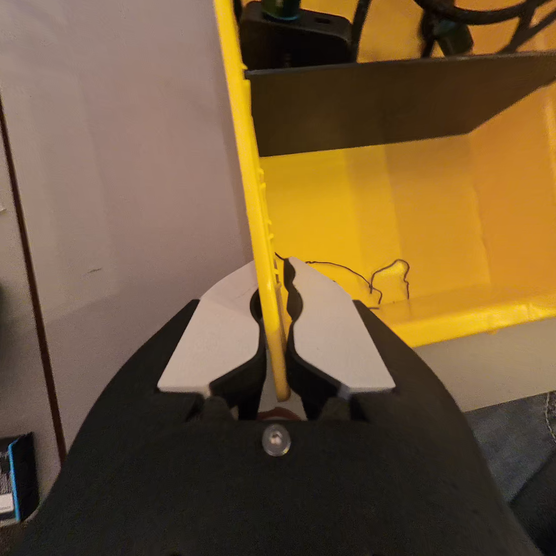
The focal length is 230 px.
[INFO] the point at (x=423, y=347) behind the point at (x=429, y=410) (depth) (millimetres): 141
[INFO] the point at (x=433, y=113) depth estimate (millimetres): 161
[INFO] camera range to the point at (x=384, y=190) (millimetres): 192
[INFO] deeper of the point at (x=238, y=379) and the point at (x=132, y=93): point at (x=132, y=93)
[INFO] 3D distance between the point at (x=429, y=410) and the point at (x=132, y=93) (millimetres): 251
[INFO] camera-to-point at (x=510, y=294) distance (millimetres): 169
